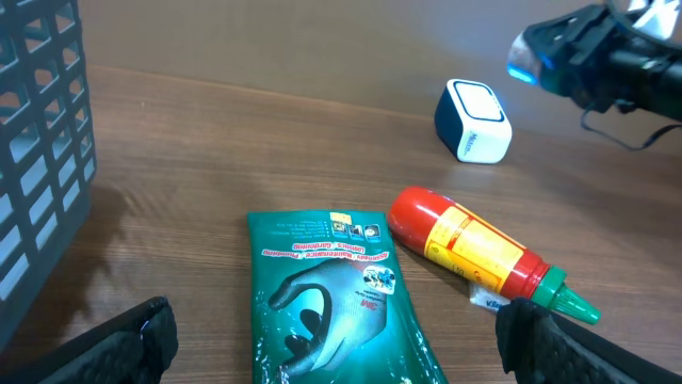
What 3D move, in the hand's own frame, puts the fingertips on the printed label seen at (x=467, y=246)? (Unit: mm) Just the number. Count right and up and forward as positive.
[107, -100, 176]
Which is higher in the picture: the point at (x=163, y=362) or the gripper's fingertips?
the gripper's fingertips
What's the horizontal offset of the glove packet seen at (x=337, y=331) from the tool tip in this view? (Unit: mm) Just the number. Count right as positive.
-4
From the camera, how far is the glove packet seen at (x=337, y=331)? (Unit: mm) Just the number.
246
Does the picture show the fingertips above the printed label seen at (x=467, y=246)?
no
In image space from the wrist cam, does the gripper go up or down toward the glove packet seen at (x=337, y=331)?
down
